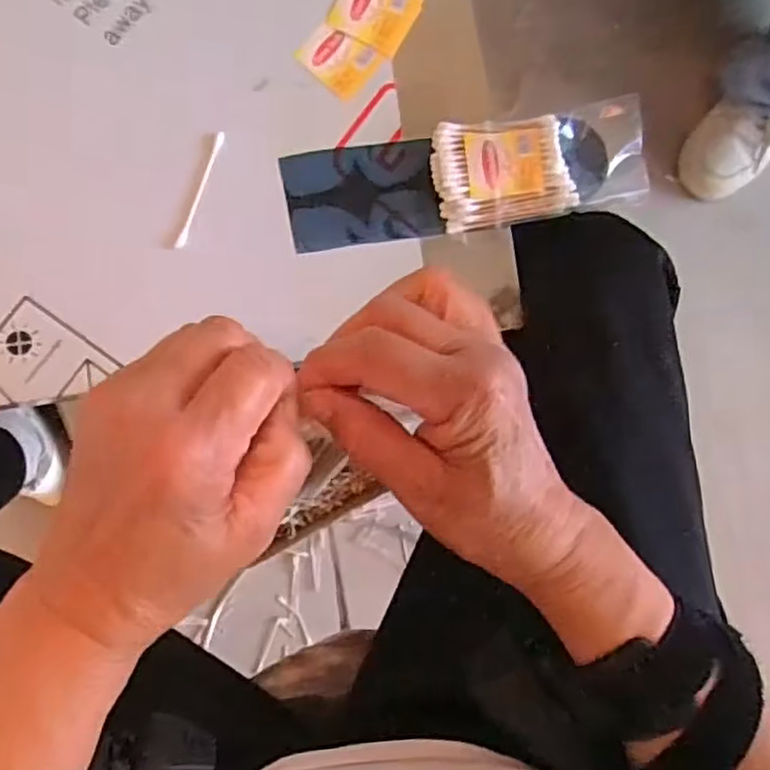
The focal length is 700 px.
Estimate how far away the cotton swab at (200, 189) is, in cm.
40.7
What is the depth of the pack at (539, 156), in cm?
42.6
